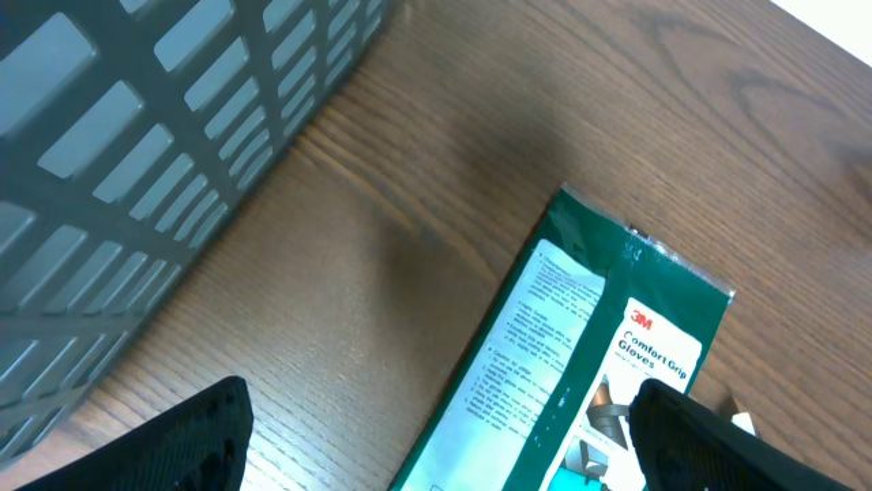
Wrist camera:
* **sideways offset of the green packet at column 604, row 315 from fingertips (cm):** right: 10.6
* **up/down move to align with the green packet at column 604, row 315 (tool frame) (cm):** down: 9.0
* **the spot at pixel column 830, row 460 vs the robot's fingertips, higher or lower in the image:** lower
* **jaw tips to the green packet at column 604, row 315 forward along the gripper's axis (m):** 0.162
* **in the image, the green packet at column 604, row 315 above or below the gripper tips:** above
